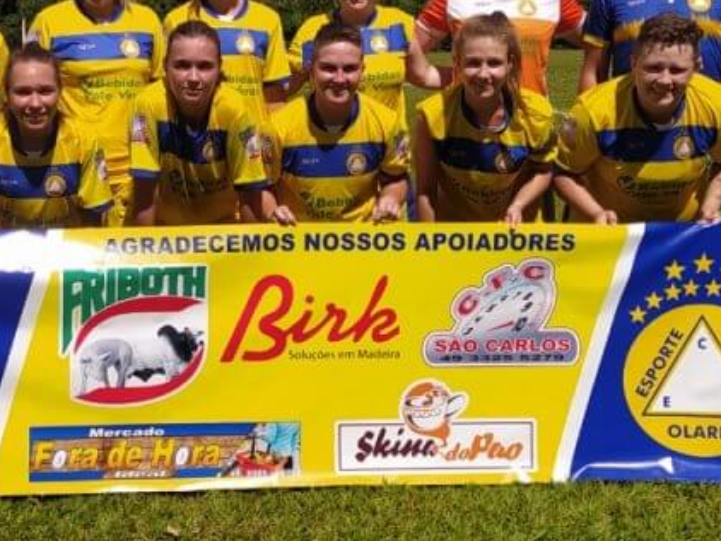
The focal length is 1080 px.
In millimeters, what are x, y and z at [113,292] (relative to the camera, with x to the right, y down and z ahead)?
(-996, 92, 4282)

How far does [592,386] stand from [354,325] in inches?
41.0

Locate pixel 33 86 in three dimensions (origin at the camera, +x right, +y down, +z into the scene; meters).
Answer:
(-1.37, -0.77, 4.36)

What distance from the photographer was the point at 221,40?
18.7ft

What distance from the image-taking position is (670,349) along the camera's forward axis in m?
4.83

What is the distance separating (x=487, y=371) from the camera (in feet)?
15.3

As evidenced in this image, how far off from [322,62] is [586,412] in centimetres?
188

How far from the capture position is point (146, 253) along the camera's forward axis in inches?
169

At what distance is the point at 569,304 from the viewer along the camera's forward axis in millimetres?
4712

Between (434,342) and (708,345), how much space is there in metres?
1.16

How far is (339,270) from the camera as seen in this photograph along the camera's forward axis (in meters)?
4.49

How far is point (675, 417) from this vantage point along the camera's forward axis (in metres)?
4.87

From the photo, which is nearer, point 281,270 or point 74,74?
point 281,270

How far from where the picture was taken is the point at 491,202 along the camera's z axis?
17.8ft

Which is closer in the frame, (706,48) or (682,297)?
(682,297)

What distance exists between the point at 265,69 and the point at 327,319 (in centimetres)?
200

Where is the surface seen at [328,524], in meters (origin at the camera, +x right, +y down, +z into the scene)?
(-0.13, 0.98, 4.24)

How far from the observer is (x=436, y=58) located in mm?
40666

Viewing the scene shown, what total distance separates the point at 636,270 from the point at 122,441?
2.25m

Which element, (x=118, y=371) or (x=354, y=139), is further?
(x=354, y=139)

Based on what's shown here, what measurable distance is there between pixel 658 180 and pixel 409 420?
160 cm
